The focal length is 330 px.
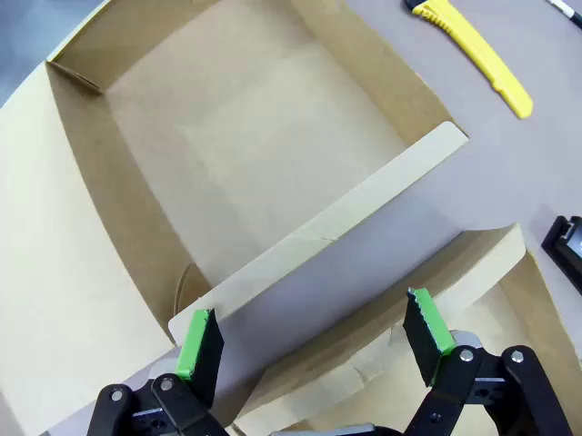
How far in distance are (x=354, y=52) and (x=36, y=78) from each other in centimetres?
24.3

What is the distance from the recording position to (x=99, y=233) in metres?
0.166

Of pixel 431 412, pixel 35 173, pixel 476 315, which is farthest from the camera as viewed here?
pixel 476 315

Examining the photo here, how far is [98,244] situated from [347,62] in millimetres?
213

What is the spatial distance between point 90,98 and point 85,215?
0.143 metres

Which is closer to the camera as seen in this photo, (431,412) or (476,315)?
(431,412)

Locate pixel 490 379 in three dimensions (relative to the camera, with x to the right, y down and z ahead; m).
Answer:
(0.064, 0.050, 0.084)

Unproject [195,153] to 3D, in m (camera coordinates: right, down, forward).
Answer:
(-0.077, -0.056, 0.255)

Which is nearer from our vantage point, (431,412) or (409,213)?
(431,412)

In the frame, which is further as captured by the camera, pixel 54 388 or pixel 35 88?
pixel 35 88

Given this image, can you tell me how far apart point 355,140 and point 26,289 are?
25.5 cm

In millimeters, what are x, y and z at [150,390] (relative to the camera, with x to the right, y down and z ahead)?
(-46, 55, 92)

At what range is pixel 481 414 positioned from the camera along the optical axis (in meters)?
0.212

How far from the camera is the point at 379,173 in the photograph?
5.73 inches

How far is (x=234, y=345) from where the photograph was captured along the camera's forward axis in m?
0.243

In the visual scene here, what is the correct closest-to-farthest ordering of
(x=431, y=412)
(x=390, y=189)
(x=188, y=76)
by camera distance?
(x=431, y=412) < (x=390, y=189) < (x=188, y=76)

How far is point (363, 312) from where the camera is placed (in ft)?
0.714

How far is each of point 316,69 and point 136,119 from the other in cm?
16.2

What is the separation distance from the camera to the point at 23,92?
183 millimetres

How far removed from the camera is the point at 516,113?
22.2 cm

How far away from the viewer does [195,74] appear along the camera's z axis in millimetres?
259

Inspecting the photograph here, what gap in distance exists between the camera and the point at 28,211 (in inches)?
6.64

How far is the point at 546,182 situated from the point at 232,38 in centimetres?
29.8
